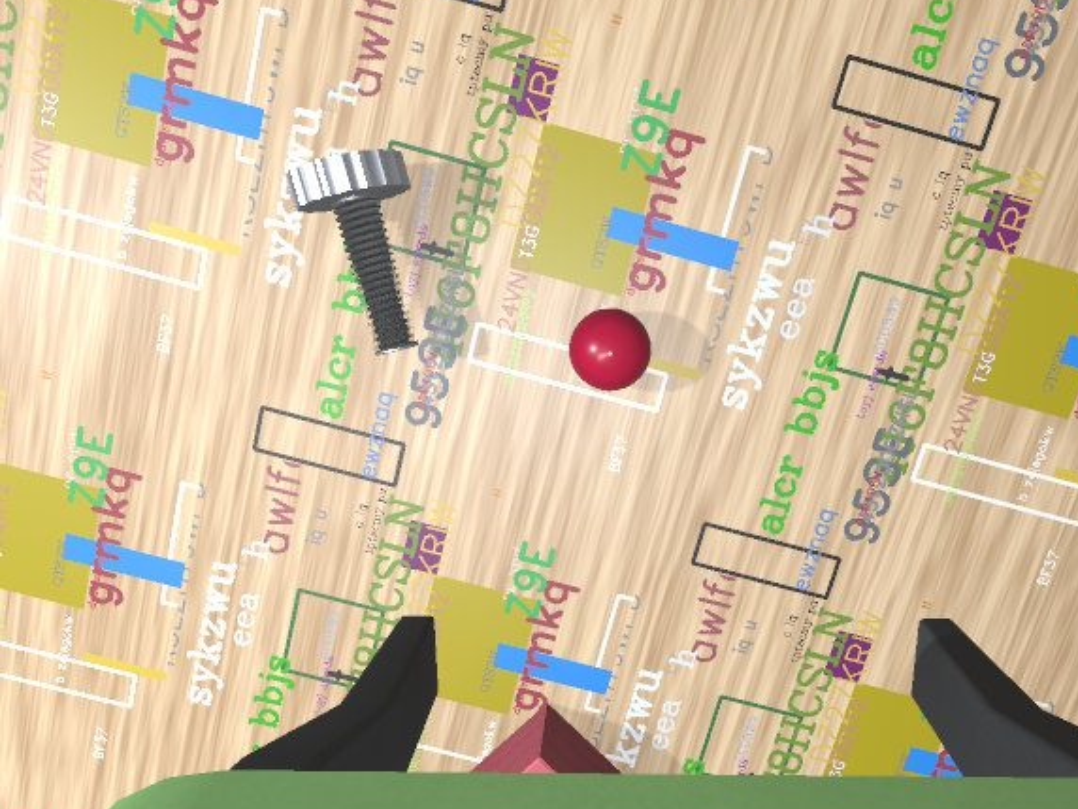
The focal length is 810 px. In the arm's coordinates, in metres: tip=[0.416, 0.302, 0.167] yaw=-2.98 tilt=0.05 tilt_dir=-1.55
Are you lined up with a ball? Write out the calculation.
Ball: pixel (609, 349)
Where the gripper would land: (638, 441)
Gap right in the picture: about -0.011 m
Gap up in the picture: about 0.037 m
Picture right, in the arm's axes = (cos(yaw), sin(yaw)) = (cos(-2.98), sin(-2.98)) = (-0.987, -0.161)
Picture up, in the arm's axes = (-sin(yaw), cos(yaw)) = (0.161, -0.987)
Move = gap right * picture right + gap up * picture up = -0.011 * (-0.987, -0.161) + 0.037 * (0.161, -0.987) = (0.017, -0.035) m
Goal = tip + move = (0.416, 0.302) + (0.017, -0.035) = (0.433, 0.267) m
Distance to move = sqrt(0.017^2 + (-0.035)^2) = 0.039 m
Lined up (within 0.02 m)? 0.039 >= 0.02, so no
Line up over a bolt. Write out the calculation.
Bolt: pixel (360, 227)
Where the gripper would land: (638, 441)
Gap right in the picture: about -0.093 m
Gap up in the picture: about 0.077 m
Picture right, in the arm's axes = (cos(yaw), sin(yaw)) = (cos(-2.98), sin(-2.98)) = (-0.987, -0.161)
Picture up, in the arm's axes = (-sin(yaw), cos(yaw)) = (0.161, -0.987)
Move = gap right * picture right + gap up * picture up = -0.093 * (-0.987, -0.161) + 0.077 * (0.161, -0.987) = (0.104, -0.061) m
Goal = tip + move = (0.416, 0.302) + (0.104, -0.061) = (0.520, 0.241) m
Distance to move = sqrt(0.104^2 + (-0.061)^2) = 0.121 m
Already lined up (within 0.02 m)? 0.121 >= 0.02, so no
